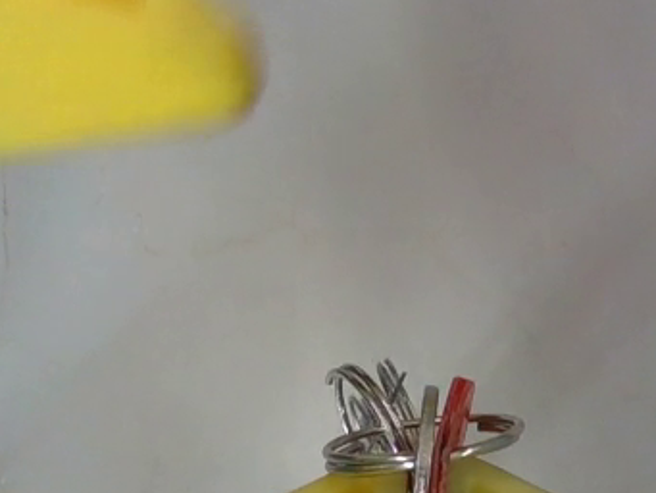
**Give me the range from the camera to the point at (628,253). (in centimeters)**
31.9 centimeters

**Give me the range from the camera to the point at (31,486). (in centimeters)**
26.1 centimeters

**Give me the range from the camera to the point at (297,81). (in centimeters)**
35.5 centimeters

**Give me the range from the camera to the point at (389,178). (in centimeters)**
33.0 centimeters

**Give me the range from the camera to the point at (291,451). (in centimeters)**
27.0 centimeters

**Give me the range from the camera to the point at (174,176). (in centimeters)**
32.4 centimeters

